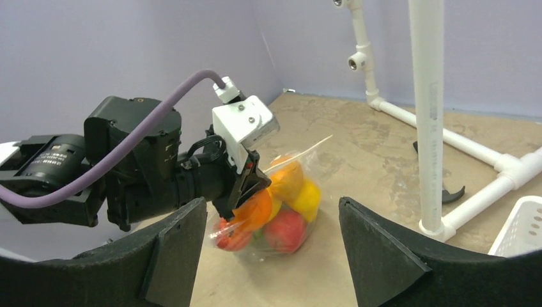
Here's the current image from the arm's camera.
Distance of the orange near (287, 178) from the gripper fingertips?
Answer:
approximately 30.4 cm
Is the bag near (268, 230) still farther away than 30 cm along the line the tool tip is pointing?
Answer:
nope
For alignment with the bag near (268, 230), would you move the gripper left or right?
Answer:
left
